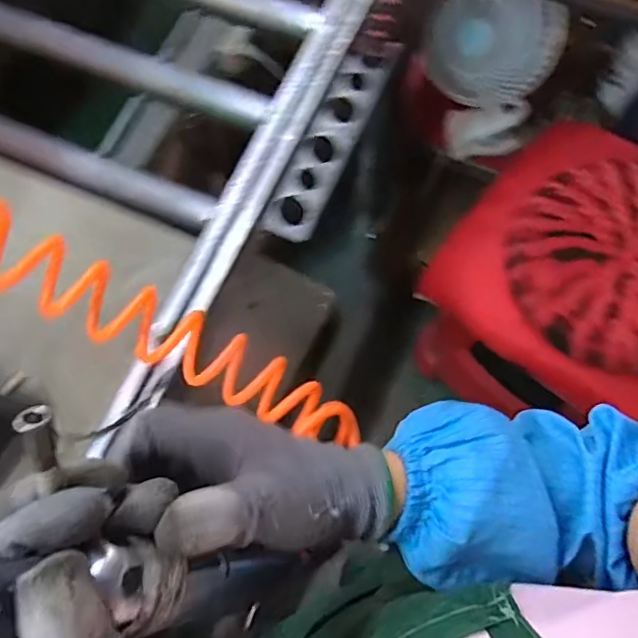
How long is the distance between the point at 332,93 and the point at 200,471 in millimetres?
547

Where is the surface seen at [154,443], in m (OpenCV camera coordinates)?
(-0.079, 0.060, 0.270)

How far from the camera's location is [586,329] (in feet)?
2.30

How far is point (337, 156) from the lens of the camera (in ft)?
2.16

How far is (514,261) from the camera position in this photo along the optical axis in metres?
0.77

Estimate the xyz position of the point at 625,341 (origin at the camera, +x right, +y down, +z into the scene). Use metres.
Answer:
(0.374, 0.028, 0.689)

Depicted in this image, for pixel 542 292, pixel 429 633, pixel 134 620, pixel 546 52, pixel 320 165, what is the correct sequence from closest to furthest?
pixel 134 620
pixel 429 633
pixel 320 165
pixel 542 292
pixel 546 52

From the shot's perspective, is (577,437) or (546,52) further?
(546,52)

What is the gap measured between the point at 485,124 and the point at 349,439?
0.75m

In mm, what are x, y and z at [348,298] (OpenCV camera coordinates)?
(73, -50, 1374)

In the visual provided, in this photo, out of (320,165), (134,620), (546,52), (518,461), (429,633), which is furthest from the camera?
(546,52)

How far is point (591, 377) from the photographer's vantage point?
2.307 feet

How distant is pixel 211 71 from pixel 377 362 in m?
0.69

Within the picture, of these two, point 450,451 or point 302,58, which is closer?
point 450,451

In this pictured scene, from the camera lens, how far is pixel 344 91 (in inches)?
27.15

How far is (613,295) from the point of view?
0.71m

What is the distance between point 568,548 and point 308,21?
0.66 m

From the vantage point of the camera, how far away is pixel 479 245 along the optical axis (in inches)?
32.14

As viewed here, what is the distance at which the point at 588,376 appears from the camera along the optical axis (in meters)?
0.70

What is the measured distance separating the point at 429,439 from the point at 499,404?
2.507ft

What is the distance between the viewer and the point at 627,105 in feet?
3.28

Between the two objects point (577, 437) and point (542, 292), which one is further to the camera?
point (542, 292)

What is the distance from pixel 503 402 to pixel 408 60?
2.142 ft
